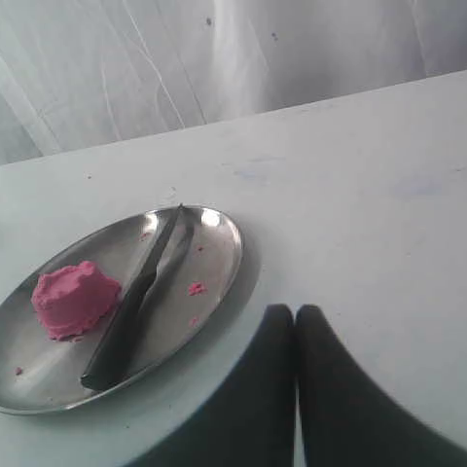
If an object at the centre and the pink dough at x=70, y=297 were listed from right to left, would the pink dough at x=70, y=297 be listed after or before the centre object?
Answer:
After.
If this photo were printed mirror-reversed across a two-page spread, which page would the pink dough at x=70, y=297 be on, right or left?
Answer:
Right.
